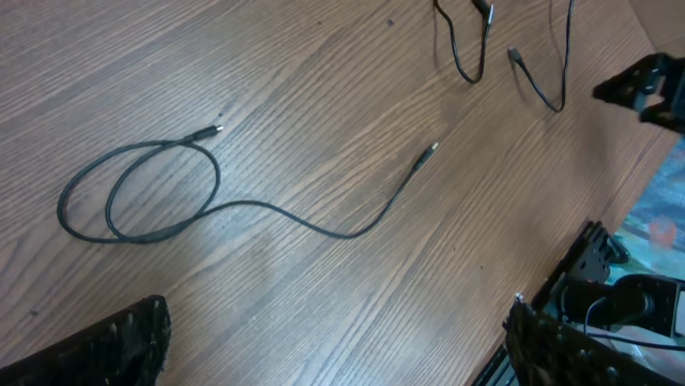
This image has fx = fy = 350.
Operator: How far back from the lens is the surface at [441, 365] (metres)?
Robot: 0.465 meters
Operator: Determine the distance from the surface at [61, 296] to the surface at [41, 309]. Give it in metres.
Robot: 0.018 meters
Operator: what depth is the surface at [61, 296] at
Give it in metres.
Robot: 0.320 meters
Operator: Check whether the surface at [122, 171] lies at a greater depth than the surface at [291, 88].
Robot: nope
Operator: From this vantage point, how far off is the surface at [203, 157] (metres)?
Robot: 0.376 meters
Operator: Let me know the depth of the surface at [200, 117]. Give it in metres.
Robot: 0.377 meters
